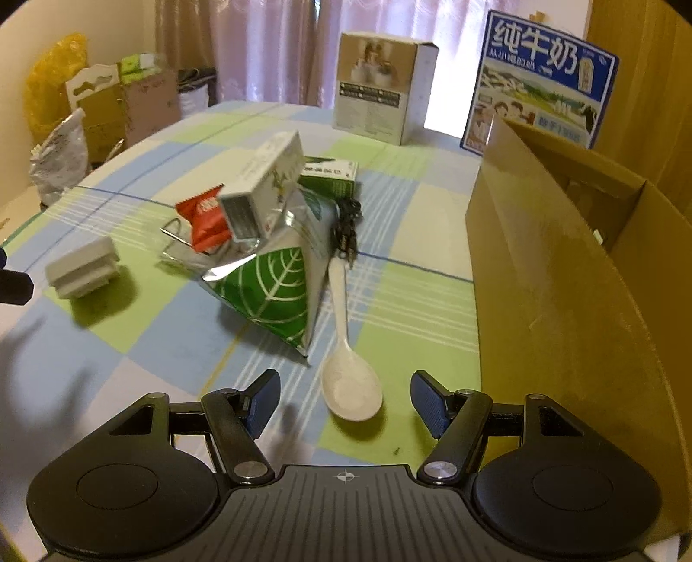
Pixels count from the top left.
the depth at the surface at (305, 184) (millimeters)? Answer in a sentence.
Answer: The distance between the lens and the surface at (305, 184) is 318 millimeters.
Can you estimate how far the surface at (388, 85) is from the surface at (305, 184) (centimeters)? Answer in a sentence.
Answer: The 3D distance between the surface at (305, 184) and the surface at (388, 85) comes to 25.2 centimeters.
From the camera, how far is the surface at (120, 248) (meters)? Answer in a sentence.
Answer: The camera sees the surface at (120, 248) at a depth of 0.262 meters.
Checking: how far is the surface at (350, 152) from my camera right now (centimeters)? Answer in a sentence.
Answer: The surface at (350, 152) is at a depth of 43.8 centimeters.
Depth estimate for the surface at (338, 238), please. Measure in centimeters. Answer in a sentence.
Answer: From where the picture was taken, the surface at (338, 238) is about 27.4 centimeters away.
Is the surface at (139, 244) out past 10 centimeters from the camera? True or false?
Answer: True
